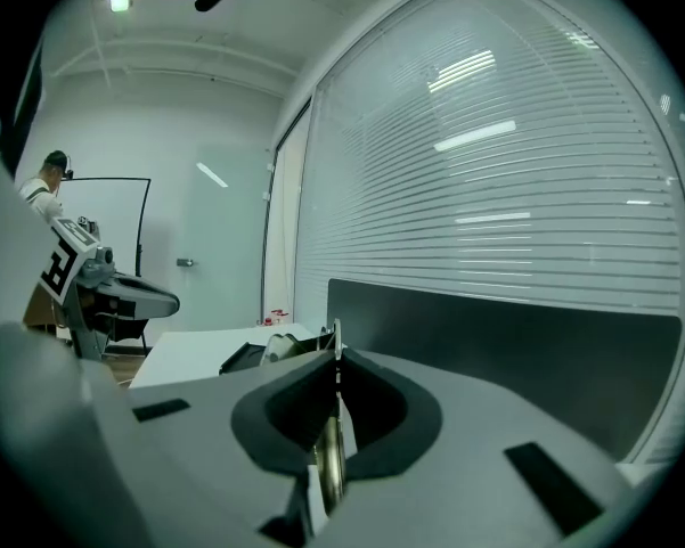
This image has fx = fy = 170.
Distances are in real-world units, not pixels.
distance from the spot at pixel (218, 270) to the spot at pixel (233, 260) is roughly 18.2 centimeters
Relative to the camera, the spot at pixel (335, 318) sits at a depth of 54.8 centimeters.
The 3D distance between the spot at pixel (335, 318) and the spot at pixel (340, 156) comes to 63.4 centimeters.
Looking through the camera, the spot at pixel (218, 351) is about 46.0 centimeters away.
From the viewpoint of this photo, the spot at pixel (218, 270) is 148.7 centimeters away.
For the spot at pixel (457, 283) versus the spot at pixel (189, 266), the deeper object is the spot at pixel (189, 266).
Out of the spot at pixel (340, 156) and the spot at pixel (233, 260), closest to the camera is the spot at pixel (340, 156).
